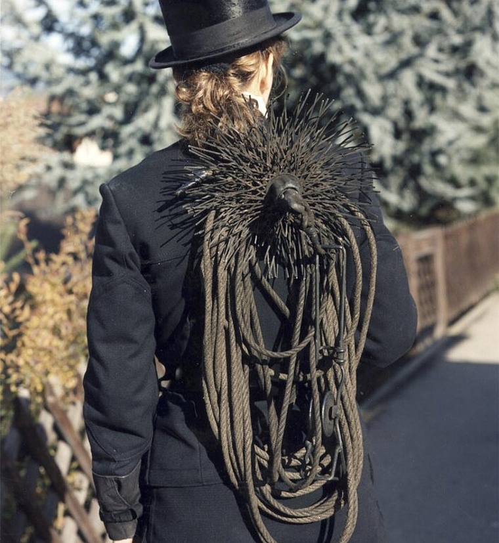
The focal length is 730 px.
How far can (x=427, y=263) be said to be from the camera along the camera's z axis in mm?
7812

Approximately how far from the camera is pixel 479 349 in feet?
23.8

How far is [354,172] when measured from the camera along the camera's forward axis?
160 cm

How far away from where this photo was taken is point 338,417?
4.94ft

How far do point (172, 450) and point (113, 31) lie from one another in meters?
4.77

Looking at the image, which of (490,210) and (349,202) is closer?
(349,202)

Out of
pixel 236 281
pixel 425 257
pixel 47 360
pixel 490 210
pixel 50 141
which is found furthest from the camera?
pixel 490 210

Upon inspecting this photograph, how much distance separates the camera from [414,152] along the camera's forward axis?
23.1 ft

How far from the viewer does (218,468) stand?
1563 mm

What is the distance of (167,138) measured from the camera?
590 cm

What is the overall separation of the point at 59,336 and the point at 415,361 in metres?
4.30

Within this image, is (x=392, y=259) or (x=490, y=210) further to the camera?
(x=490, y=210)

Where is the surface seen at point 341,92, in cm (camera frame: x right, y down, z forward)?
(78, -153, 619)

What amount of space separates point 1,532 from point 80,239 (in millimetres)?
1572

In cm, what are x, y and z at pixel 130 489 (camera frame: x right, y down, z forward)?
(-26, 48, 161)

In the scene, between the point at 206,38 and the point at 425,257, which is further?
the point at 425,257

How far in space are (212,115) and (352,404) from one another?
68cm

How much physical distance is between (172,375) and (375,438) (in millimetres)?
3558

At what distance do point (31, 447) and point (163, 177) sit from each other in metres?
1.70

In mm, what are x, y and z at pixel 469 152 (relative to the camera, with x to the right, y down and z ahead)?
(2603, -1409, 8625)

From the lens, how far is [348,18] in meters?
5.85

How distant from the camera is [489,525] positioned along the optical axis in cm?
374

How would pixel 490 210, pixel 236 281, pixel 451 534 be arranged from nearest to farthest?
pixel 236 281 → pixel 451 534 → pixel 490 210
